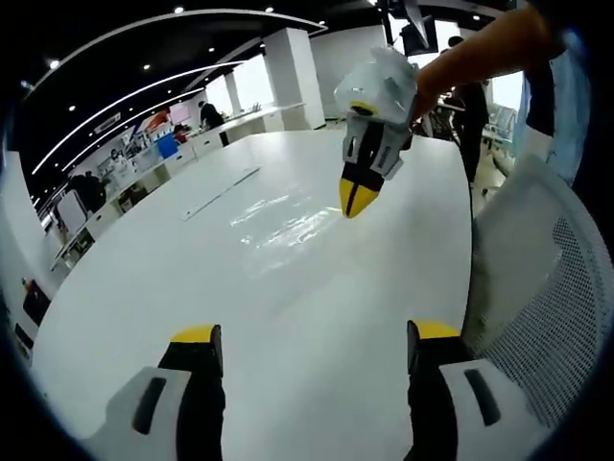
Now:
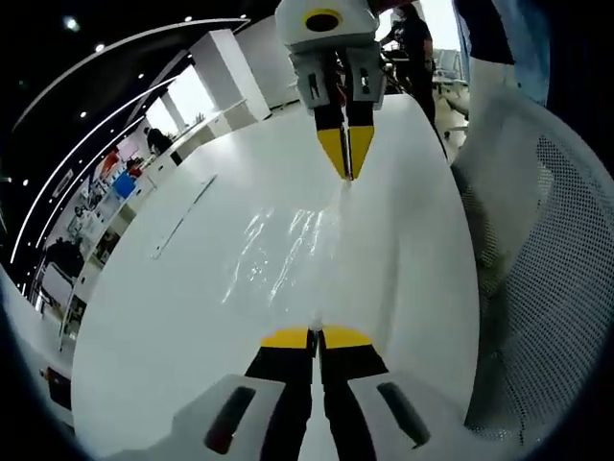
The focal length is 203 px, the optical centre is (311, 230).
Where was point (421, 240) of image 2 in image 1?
[423, 275]
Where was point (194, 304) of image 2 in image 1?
[208, 271]
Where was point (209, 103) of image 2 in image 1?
[270, 96]
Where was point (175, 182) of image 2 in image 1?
[218, 161]
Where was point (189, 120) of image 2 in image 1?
[245, 106]
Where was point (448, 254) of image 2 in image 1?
[443, 294]
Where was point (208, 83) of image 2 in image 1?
[273, 76]
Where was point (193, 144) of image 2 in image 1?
[243, 131]
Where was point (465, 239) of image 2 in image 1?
[462, 285]
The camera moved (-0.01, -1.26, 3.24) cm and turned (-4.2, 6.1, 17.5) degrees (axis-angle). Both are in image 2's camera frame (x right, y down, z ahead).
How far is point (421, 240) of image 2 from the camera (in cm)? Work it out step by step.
Match in image 1: (423, 275)
Lens distortion: too large to triangulate
Depth ≈ 20.4 cm
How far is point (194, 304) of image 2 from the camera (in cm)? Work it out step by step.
Match in image 1: (208, 271)
Lens distortion: too large to triangulate
Depth ≈ 24.9 cm
